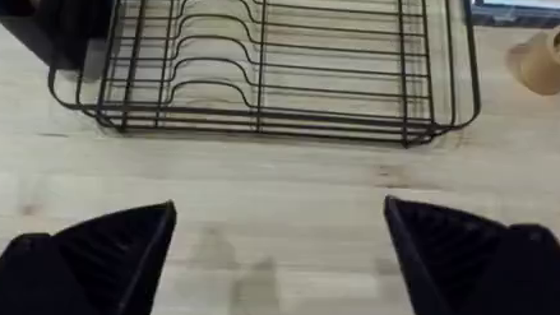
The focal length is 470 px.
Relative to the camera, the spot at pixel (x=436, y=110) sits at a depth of 54.2 cm.
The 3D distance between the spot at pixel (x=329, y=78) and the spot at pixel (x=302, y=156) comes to 10.3 cm.
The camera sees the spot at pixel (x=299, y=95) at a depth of 54.0 cm.
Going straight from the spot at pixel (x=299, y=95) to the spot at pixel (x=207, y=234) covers 19.0 cm.
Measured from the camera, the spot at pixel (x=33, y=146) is 50.4 cm away.
